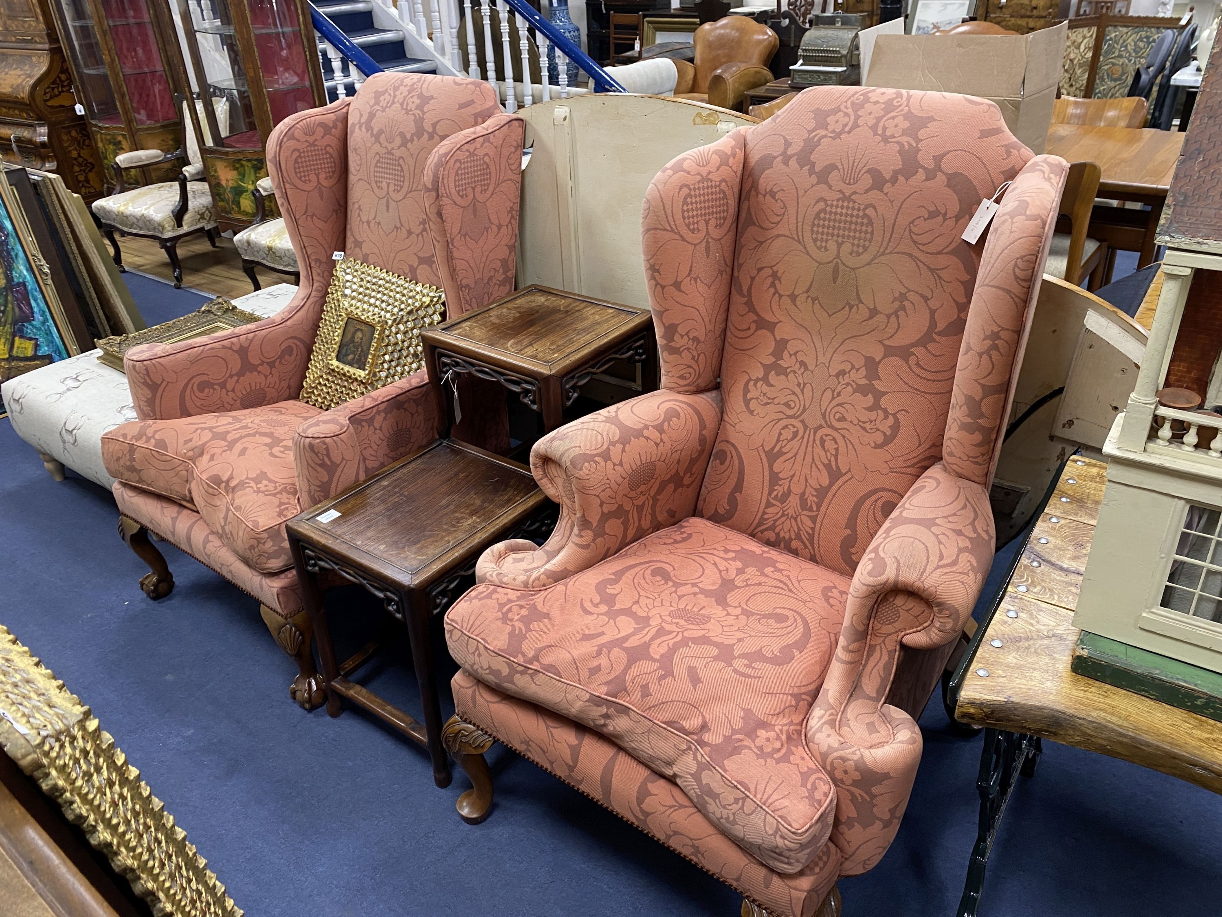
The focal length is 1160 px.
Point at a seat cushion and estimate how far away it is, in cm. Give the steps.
Pixel: (684, 673)
Endpoints: (475, 588), (835, 797)
Apparent size = √((835 - 475)² + (797 - 588)²) = 416 px
Actual size ≈ 62.6 cm
Depth = focal length × actual size / apparent size = 1160 × 62.6 / 416 = 174.6 cm
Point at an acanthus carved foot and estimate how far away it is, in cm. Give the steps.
Pixel: (472, 766)
Endpoints: (456, 714), (480, 821)
Apparent size = √((480 - 456)² + (821 - 714)²) = 110 px
Actual size ≈ 18.9 cm
Depth = focal length × actual size / apparent size = 1160 × 18.9 / 110 = 199.3 cm
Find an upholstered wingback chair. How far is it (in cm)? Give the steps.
Pixel: (249, 377)
Endpoints: (157, 597), (469, 83)
Apparent size = √((469 - 157)² + (597 - 83)²) = 601 px
Actual size ≈ 125.8 cm
Depth = focal length × actual size / apparent size = 1160 × 125.8 / 601 = 242.8 cm
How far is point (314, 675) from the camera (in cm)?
231.4
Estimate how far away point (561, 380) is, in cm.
214.3
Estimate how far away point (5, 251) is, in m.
3.35
